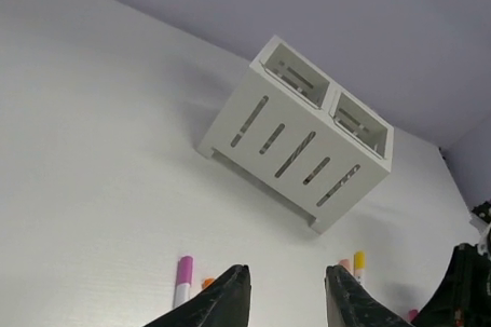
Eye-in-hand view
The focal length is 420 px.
Question: Would the gripper still be short of the magenta-capped pen after advancing 6 cm in the direction it points?
Options: Yes | No
Answer: Yes

Question: Do I correct left or right to get aligned with the magenta-capped pen?
Options: left | right
Answer: left

